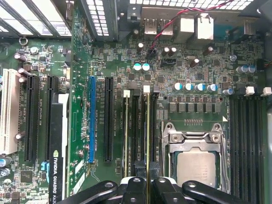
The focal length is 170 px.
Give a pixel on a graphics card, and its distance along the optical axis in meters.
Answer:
[57,170], 0.114 meters

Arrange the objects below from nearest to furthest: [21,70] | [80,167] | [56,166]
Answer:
[56,166], [80,167], [21,70]

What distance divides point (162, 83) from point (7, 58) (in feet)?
0.57

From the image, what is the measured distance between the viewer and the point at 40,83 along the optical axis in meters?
0.18

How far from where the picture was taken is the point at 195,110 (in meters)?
0.19

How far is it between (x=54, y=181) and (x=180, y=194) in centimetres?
8.3

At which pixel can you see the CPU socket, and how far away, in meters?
(197,163), 0.183 meters

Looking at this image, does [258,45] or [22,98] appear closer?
[22,98]

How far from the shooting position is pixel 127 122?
7.12 inches

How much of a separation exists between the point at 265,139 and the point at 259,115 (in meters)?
0.03

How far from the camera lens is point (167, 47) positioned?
18.2cm

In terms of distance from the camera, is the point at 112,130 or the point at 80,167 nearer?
the point at 80,167

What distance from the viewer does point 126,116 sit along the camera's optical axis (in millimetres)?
177

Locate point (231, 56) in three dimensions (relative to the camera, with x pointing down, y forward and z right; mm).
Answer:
(-57, 199, 114)

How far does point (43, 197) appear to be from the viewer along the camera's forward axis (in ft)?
0.58

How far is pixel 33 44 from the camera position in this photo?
0.18m

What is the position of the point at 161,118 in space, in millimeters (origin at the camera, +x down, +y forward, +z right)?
(16, 190, 29)

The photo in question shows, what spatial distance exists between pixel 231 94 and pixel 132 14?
0.14 m

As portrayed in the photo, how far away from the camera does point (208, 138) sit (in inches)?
7.45
